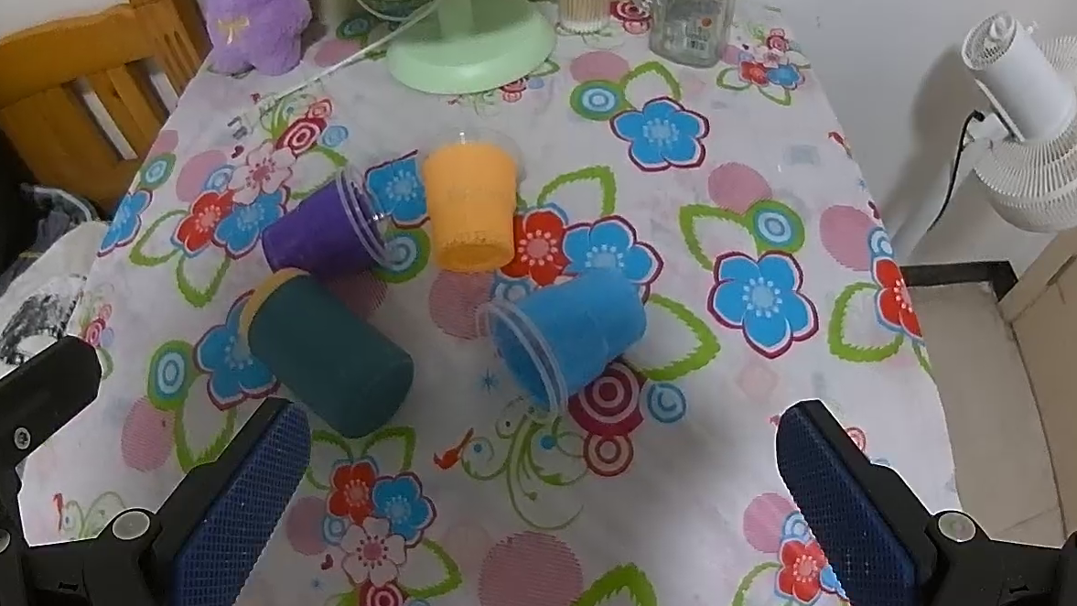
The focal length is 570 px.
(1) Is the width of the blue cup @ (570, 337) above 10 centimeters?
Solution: no
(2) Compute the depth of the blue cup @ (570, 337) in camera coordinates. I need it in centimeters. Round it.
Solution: 30 centimeters
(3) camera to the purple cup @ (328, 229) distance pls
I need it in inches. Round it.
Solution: 14 inches
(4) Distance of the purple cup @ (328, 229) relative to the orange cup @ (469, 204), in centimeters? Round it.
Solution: 10 centimeters
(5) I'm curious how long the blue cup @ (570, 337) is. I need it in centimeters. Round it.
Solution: 9 centimeters
